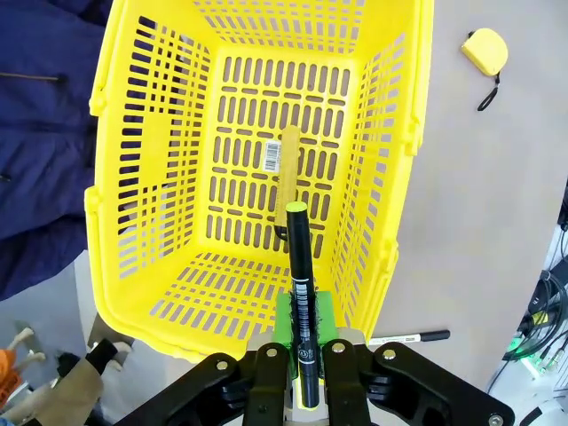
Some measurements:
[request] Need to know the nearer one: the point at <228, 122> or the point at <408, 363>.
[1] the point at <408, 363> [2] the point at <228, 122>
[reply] 1
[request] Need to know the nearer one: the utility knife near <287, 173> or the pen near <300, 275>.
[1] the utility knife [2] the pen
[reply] 2
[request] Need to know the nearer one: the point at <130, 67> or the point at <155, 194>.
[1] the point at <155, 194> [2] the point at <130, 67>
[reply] 2
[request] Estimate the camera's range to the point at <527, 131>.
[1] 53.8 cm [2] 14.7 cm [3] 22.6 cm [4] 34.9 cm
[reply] 4
